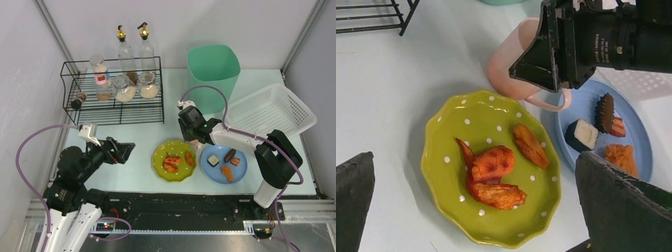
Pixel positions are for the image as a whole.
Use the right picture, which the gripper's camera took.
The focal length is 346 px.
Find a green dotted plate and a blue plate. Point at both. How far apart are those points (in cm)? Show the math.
Green dotted plate: at (439, 155), depth ≈ 40.2 cm
Blue plate: at (640, 132), depth ≈ 58.9 cm
Gap across the image ≈ 32.4 cm
Depth gap = 58.9 - 40.2 = 18.7 cm
Distance = √(gap across the image² + depth gap²) = √(32.4² + 18.7²) = 37.4 cm
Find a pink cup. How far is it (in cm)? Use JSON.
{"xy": [503, 71], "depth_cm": 46.9}
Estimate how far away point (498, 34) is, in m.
0.551
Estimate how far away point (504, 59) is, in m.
0.462
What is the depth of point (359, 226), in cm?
12.9
